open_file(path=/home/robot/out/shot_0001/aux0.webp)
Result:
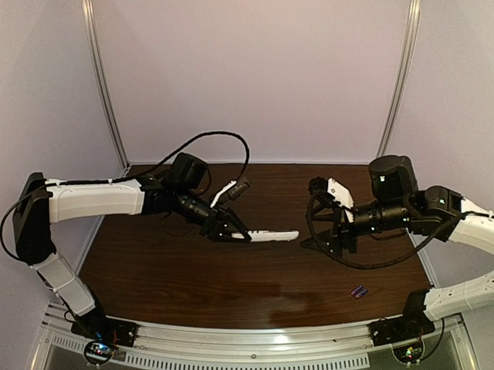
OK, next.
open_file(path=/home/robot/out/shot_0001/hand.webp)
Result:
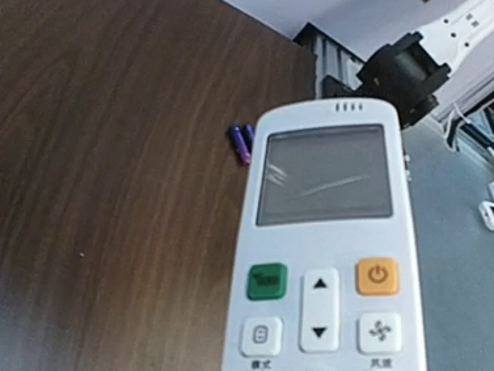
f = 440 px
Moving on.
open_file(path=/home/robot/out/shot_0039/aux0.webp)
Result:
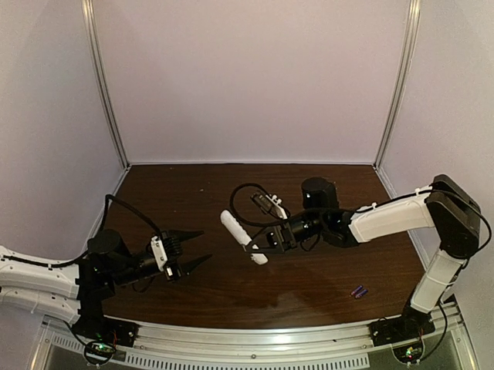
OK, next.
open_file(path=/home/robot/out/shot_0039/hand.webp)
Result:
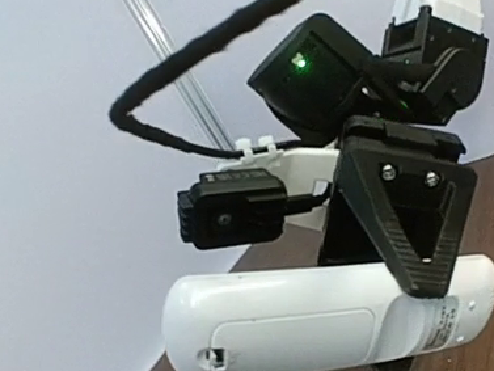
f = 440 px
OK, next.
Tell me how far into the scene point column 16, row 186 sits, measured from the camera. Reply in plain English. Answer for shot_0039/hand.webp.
About 674 mm.
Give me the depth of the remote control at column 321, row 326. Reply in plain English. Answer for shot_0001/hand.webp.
I'd estimate 91 mm.
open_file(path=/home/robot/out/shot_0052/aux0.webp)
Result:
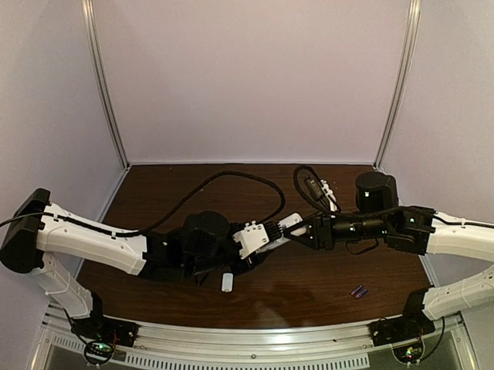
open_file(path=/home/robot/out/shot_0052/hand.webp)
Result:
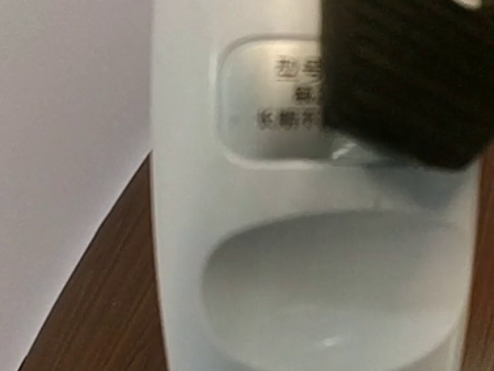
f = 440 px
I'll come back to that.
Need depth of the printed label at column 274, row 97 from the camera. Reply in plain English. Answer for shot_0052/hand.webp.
That's 43 mm.
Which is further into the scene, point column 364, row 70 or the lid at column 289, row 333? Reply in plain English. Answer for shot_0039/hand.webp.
My answer is point column 364, row 70.
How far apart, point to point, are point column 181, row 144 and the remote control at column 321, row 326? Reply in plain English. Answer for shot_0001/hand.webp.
Around 318 mm.
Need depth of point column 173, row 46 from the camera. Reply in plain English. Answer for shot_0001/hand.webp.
Close to 465 mm.
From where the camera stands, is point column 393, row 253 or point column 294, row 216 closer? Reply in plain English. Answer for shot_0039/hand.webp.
Point column 393, row 253, I think.
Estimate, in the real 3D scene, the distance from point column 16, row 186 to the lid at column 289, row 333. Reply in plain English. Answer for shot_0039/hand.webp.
Estimated: 665 mm.
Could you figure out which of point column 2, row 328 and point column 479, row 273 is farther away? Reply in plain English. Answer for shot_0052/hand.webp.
Point column 2, row 328 is the more distant one.
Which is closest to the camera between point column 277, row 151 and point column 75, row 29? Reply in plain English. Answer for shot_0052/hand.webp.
Point column 277, row 151 is nearer.
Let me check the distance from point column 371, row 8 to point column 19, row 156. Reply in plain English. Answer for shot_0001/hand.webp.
My estimate is 548 mm.
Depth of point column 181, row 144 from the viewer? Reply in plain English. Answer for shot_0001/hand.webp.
It's about 393 mm away.
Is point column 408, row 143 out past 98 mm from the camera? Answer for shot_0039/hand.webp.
yes
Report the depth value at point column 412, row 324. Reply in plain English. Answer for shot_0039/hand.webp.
Roughly 159 mm.
